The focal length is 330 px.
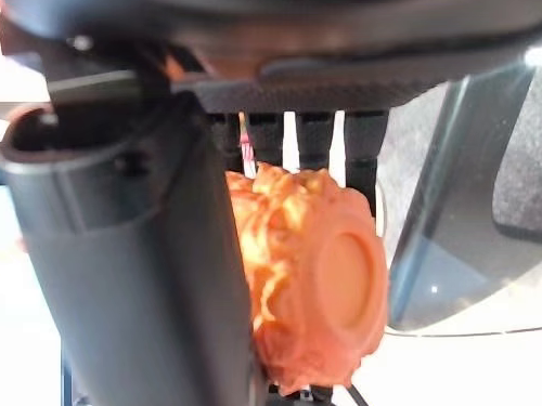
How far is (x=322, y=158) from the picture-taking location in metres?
0.146

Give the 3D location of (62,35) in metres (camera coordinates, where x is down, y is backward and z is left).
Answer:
(-0.024, -0.047, 0.029)

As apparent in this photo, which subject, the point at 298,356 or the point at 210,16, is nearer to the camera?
the point at 210,16

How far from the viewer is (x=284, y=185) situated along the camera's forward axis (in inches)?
4.60

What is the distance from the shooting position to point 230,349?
0.209ft

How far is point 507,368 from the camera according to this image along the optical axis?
59.3 centimetres

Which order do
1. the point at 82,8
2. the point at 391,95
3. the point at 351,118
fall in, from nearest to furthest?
1. the point at 82,8
2. the point at 391,95
3. the point at 351,118

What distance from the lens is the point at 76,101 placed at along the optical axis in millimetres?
49

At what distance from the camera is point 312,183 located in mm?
115

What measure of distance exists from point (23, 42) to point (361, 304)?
11.3 centimetres

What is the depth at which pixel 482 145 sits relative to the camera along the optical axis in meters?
0.276

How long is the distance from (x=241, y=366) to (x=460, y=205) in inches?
11.76

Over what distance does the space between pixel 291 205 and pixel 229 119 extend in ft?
0.144

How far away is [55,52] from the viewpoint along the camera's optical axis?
0.156 ft

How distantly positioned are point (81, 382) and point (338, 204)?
0.280 ft

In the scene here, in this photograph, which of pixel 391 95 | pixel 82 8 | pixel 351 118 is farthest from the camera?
pixel 351 118

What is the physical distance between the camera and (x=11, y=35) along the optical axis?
0.153 feet

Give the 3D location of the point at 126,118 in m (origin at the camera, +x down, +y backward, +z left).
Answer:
(-0.012, -0.047, 0.021)

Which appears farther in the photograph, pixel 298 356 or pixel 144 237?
pixel 298 356

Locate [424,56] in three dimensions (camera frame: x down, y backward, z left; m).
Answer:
(-0.023, -0.050, -0.024)

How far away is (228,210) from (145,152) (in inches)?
0.79
